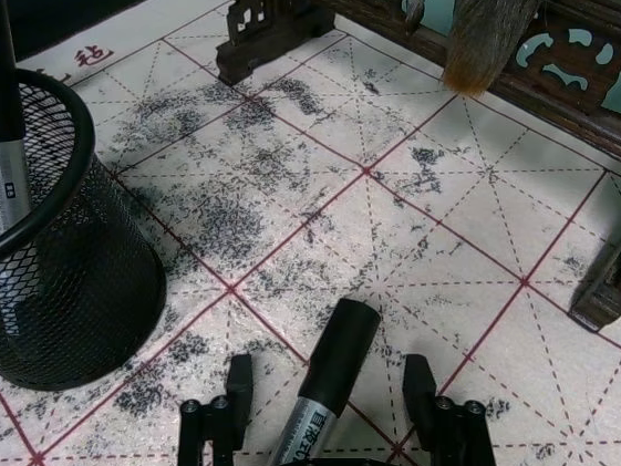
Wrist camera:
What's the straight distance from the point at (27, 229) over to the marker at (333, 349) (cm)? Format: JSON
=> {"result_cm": 11.5}
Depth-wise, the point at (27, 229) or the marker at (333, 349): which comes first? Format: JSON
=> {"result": "point at (27, 229)"}
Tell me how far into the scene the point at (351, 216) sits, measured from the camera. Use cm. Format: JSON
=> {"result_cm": 23.0}
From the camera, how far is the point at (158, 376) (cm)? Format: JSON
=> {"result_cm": 18.5}
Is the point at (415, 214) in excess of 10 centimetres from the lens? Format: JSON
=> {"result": true}
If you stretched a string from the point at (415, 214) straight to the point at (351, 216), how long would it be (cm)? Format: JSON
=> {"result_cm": 3.4}
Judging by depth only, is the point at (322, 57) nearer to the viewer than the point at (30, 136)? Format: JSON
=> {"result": false}
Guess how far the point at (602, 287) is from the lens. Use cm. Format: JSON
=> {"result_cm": 18.5}
